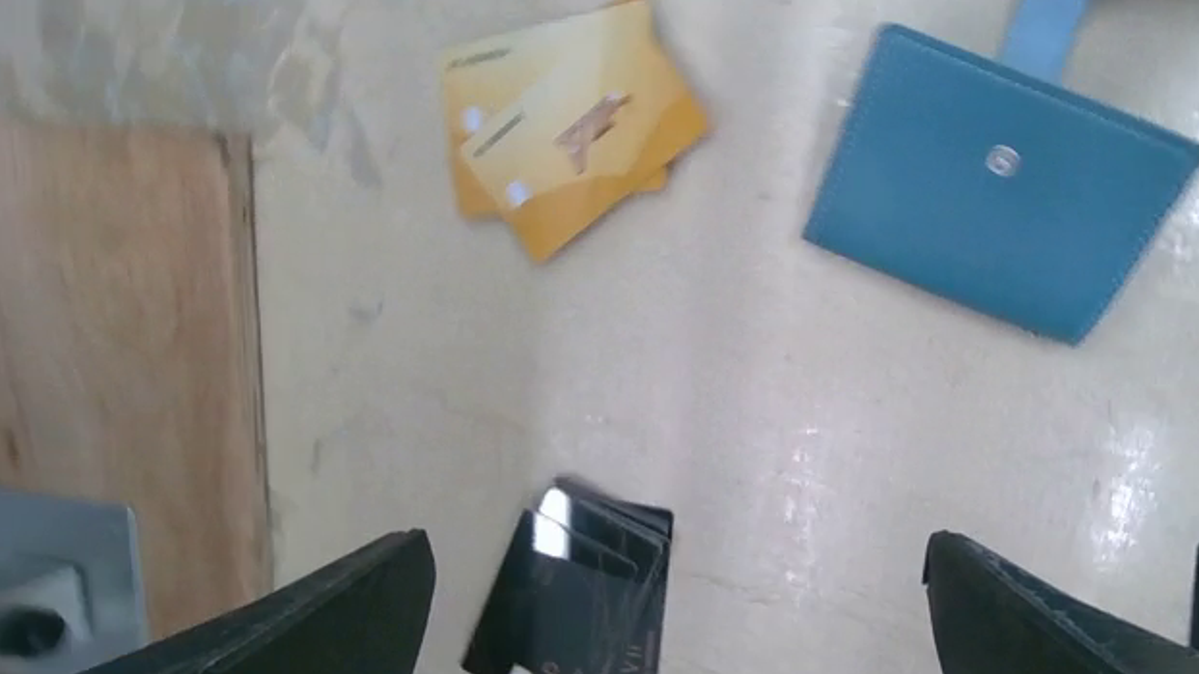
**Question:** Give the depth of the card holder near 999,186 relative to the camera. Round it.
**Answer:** 0.27m

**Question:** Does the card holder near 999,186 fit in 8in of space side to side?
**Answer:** yes

